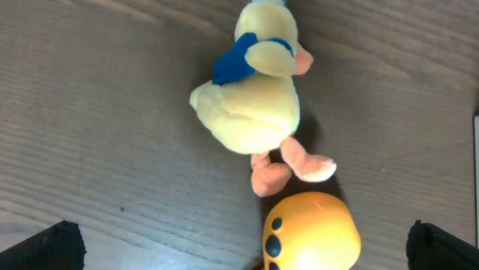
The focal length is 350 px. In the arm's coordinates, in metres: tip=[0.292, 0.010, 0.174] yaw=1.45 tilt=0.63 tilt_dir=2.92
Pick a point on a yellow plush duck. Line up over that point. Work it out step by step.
Yellow plush duck: at (244, 102)
Going straight down, the gripper lands at: (222, 201)
Gap right in the picture ≈ 0.012 m
Gap up in the picture ≈ 0.066 m
Picture right, in the arm's axes = (cos(yaw), sin(yaw)) = (cos(1.45), sin(1.45)) = (0.121, 0.993)
Picture up, in the arm's axes = (-sin(yaw), cos(yaw)) = (-0.993, 0.121)
Move = gap right × picture right + gap up × picture up = 0.012 × (0.121, 0.993) + 0.066 × (-0.993, 0.121) = (-0.064, 0.020) m
Goal = tip + move = (0.292, 0.010) + (-0.064, 0.020) = (0.228, 0.030) m
Distance to move = √((-0.064)² + 0.020²) = 0.067 m
Lined up to begin with (within 0.02 m)? 0.067 ≥ 0.02, so no
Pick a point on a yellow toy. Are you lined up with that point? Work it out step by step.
Yellow toy: at (310, 237)
Going straight down, the gripper lands at: (222, 201)
Gap right in the picture ≈ 0.055 m
Gap up in the picture ≈ -0.019 m
Picture right, in the arm's axes = (cos(yaw), sin(yaw)) = (cos(1.45), sin(1.45)) = (0.121, 0.993)
Picture up, in the arm's axes = (-sin(yaw), cos(yaw)) = (-0.993, 0.121)
Move = gap right × picture right + gap up × picture up = 0.055 × (0.121, 0.993) + (-0.019) × (-0.993, 0.121) = (0.026, 0.052) m
Goal = tip + move = (0.292, 0.010) + (0.026, 0.052) = (0.318, 0.062) m
Distance to move = √(0.026² + 0.052²) = 0.058 m
Lined up (within 0.02 m)? 0.058 ≥ 0.02, so no
